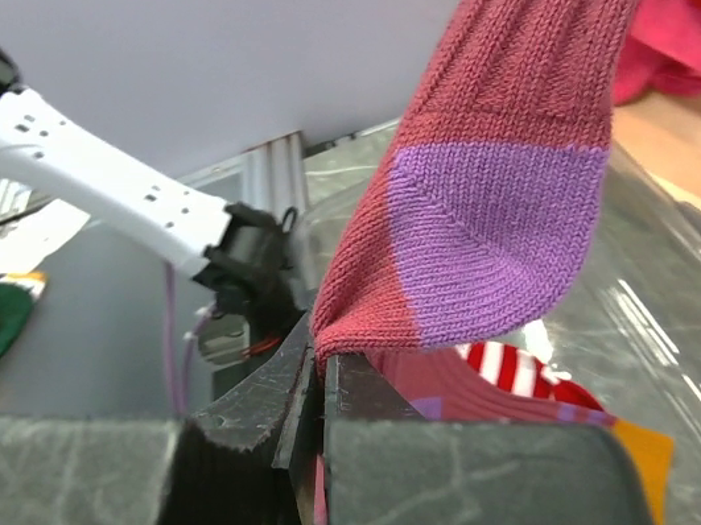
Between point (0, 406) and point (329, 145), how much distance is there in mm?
546

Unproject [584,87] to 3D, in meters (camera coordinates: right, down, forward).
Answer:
(0.055, -0.041, 0.122)

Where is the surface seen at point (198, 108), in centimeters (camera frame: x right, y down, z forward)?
(-20.6, -20.8, 69.8)

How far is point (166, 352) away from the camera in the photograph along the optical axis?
0.595 metres

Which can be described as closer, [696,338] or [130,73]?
[696,338]

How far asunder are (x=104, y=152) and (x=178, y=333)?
0.262 m

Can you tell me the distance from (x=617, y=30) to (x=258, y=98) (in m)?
0.634

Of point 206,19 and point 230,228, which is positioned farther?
point 206,19

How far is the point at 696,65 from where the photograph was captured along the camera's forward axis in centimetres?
49.2

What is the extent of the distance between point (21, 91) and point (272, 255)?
23.6 centimetres

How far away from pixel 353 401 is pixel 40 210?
36.93 inches

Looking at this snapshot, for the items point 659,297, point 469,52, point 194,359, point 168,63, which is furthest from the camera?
point 168,63

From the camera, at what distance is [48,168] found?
37.9 cm

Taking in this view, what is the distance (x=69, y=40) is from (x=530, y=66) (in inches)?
25.23

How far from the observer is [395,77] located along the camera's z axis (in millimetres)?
699

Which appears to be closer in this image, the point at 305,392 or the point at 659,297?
the point at 305,392

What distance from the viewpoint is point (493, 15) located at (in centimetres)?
12.1

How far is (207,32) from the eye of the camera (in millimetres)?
619

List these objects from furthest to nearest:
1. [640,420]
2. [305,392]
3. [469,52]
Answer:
[640,420], [469,52], [305,392]

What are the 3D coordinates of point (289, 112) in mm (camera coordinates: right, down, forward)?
(-85, -210, 725)

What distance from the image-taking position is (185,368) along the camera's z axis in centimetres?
57.5

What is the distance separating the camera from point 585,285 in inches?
19.16

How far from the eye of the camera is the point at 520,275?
0.129 m
